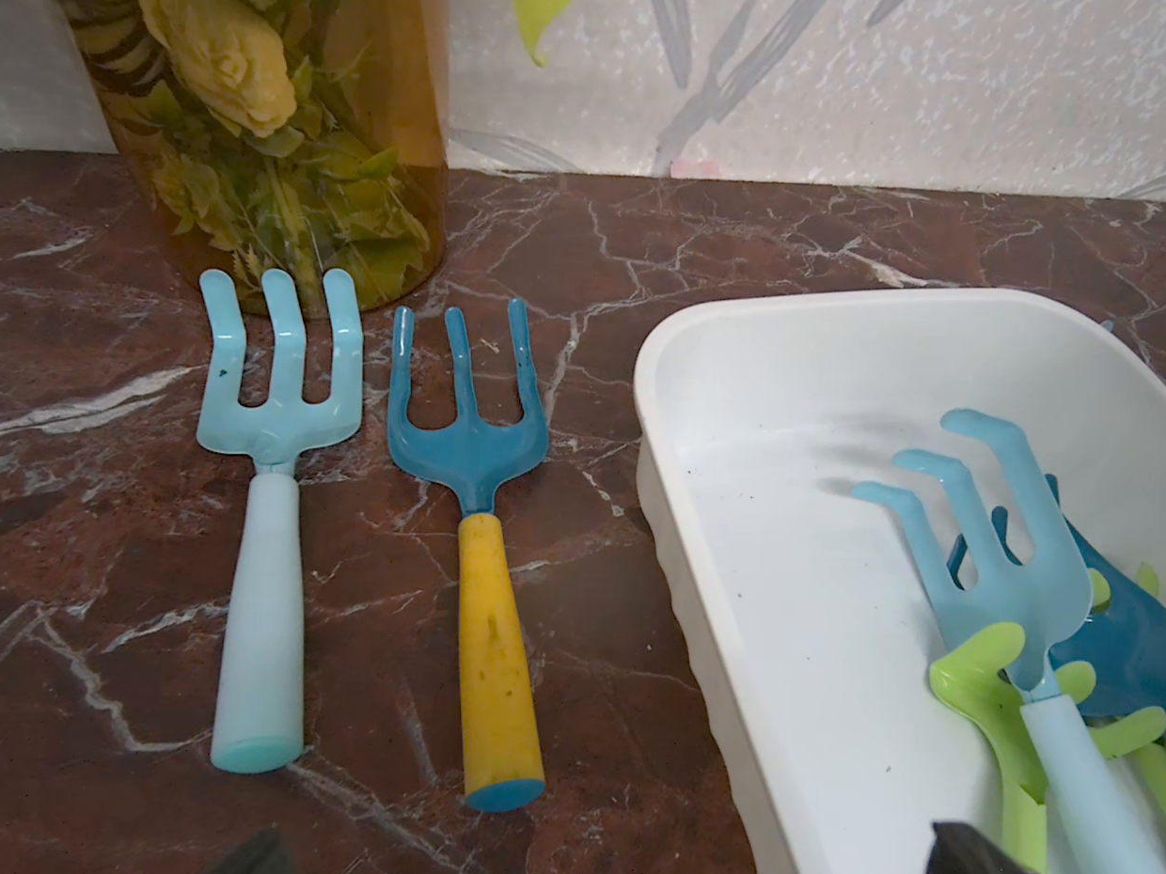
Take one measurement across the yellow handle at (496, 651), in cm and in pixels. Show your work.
Real span ≈ 10.1 cm
Edges: (488, 514), (506, 810)
Apparent span = √((506 - 488)² + (810 - 514)²) = 297 px
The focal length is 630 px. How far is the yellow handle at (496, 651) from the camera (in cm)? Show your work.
Distance = focal length · real span / apparent span = 630 · 10.1 / 297 = 21.4 cm
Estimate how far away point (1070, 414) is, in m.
0.315
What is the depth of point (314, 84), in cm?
26.1
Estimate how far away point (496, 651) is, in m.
0.217
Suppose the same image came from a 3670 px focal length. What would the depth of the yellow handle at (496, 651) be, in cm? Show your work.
Distance = focal length · real span / apparent span = 3670 · 10.1 / 297 = 124.8 cm
